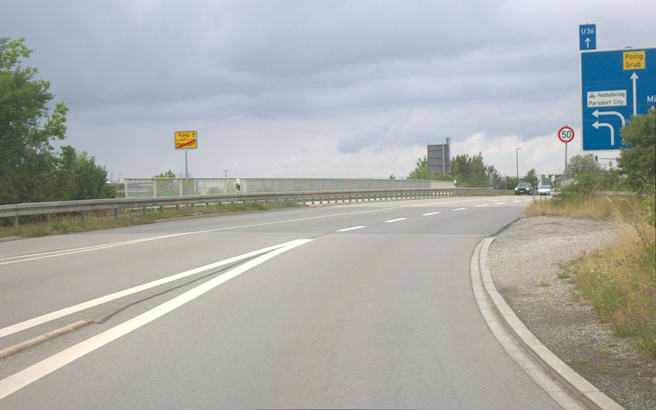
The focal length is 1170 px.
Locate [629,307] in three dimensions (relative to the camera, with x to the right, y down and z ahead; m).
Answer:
(3.16, 1.10, 12.15)

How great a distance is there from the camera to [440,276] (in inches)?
737

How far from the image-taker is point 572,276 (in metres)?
16.7

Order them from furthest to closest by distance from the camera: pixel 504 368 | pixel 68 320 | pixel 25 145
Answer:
pixel 25 145 → pixel 68 320 → pixel 504 368

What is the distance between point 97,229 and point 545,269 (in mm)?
18046

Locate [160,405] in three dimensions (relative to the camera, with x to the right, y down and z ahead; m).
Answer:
(-1.17, 1.43, 8.25)

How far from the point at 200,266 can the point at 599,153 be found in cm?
2341

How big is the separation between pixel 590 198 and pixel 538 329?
2622cm

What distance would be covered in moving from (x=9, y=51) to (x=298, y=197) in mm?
17633

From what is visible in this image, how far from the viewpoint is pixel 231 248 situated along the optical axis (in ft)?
83.0

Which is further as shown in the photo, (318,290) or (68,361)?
(318,290)

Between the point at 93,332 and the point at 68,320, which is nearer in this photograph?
the point at 93,332

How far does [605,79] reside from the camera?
40.5 meters

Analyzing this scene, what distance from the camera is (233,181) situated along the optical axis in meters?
53.0

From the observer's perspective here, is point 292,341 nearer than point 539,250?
Yes

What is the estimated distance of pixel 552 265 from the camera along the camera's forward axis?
19214mm

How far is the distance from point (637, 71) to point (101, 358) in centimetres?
3277

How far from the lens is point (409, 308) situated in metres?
14.4

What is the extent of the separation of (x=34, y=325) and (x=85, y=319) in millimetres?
693

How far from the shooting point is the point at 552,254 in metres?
21.4

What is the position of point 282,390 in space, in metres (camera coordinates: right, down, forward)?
(-0.32, 1.41, 8.76)

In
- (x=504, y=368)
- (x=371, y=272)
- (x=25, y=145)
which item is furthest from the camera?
(x=25, y=145)

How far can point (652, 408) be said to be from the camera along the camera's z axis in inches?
306
